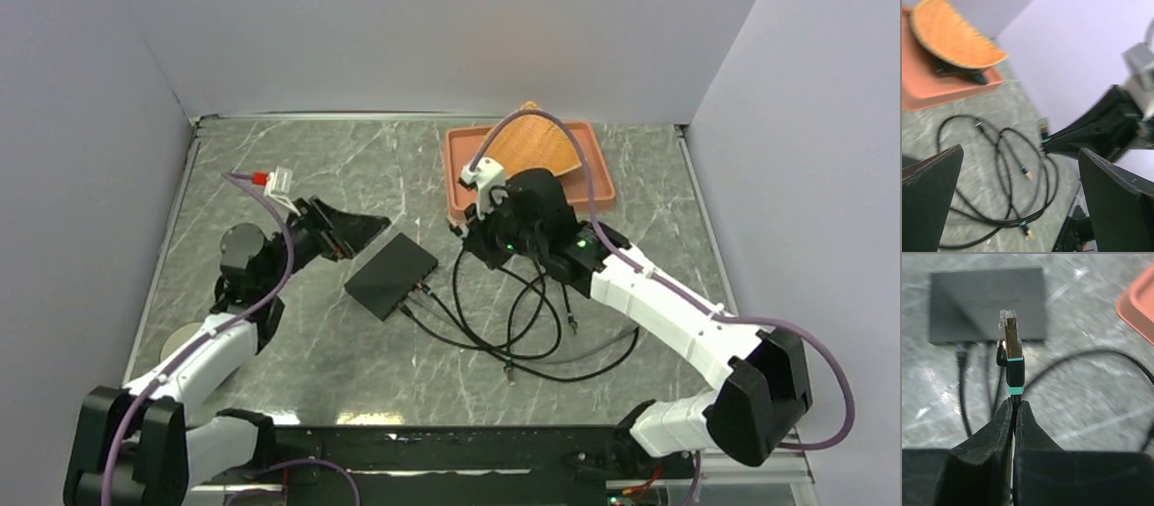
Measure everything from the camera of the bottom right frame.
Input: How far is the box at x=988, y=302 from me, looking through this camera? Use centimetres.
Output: Around 32.8 centimetres.
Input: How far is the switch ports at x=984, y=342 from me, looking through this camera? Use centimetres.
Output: Around 33.1 centimetres.
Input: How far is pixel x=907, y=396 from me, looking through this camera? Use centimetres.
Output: Around 34.9 centimetres.
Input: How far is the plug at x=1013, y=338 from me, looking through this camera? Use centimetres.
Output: Around 11.7 centimetres.
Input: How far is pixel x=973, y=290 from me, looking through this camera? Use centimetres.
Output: Around 33.1 centimetres.
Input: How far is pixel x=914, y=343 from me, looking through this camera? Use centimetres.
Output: Around 35.5 centimetres.
